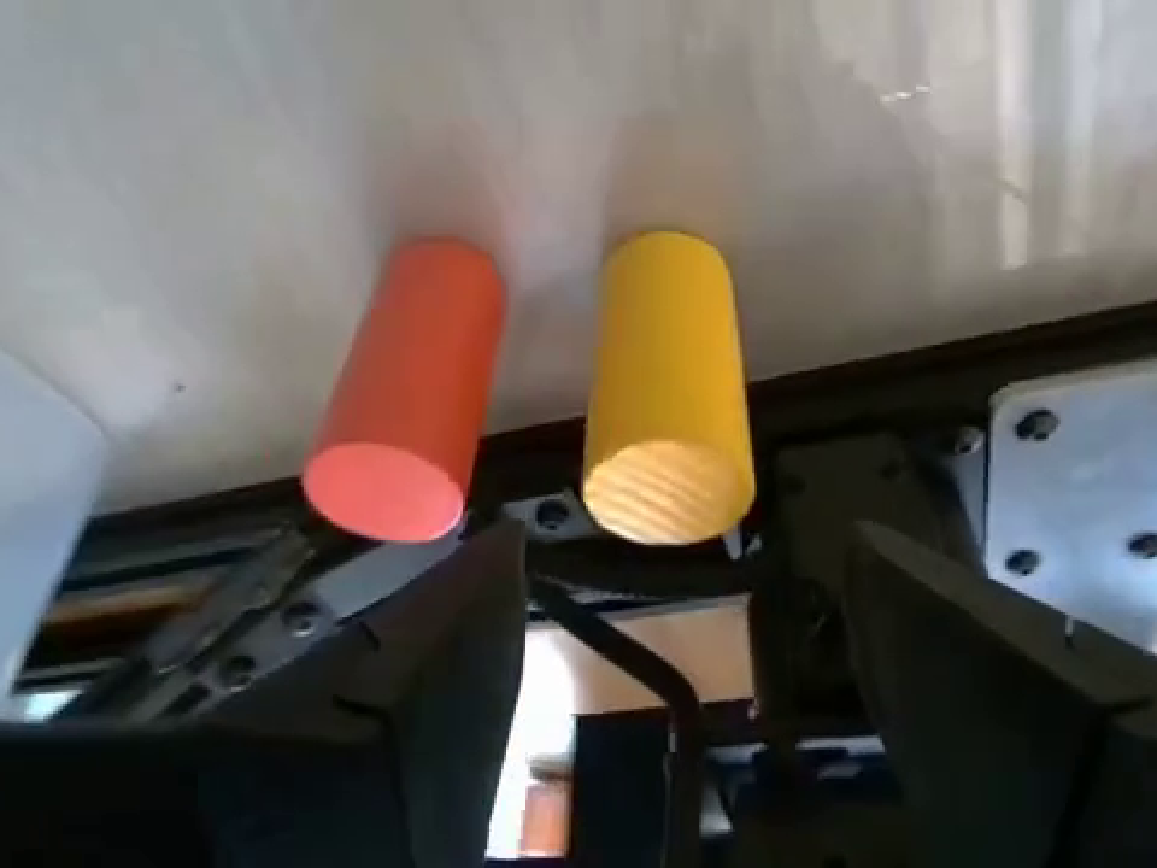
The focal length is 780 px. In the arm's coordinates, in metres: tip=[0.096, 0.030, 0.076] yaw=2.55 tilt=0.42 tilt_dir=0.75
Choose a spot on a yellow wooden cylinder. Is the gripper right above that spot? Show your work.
Yellow wooden cylinder: pixel (666, 379)
Where the gripper would land: (683, 409)
Gap right in the picture ~ -0.004 m
Gap up in the picture ~ 0.001 m
Picture right, in the arm's axes = (cos(yaw), sin(yaw)) = (cos(2.55), sin(2.55)) = (-0.830, 0.558)
Picture up, in the arm's axes = (-sin(yaw), cos(yaw)) = (-0.558, -0.830)
Move = gap right * picture right + gap up * picture up = -0.004 * (-0.830, 0.558) + 0.001 * (-0.558, -0.830) = (0.003, -0.003) m
Target = tip + move = (0.096, 0.030) + (0.003, -0.003) = (0.099, 0.027) m
Distance to move = sqrt(0.003**2 + (-0.003)**2) = 0.004 m
Lined up (within 0.02 m)? 0.004 < 0.02, so yes
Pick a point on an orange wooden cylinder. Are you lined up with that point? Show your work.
Orange wooden cylinder: pixel (410, 391)
Where the gripper would land: (683, 409)
Gap right in the picture ~ -0.050 m
Gap up in the picture ~ -0.005 m (measured parallel to the ground, though from here the point appears above the landing spot)
Picture right, in the arm's axes = (cos(yaw), sin(yaw)) = (cos(2.55), sin(2.55)) = (-0.830, 0.558)
Picture up, in the arm's axes = (-sin(yaw), cos(yaw)) = (-0.558, -0.830)
Move = gap right * picture right + gap up * picture up = -0.050 * (-0.830, 0.558) + (-0.005) * (-0.558, -0.830) = (0.044, -0.024) m
Target = tip + move = (0.096, 0.030) + (0.044, -0.024) = (0.140, 0.006) m
Distance to move = sqrt(0.044**2 + (-0.024)**2) = 0.050 m
Lined up (within 0.02 m)? 0.050 >= 0.02, so no
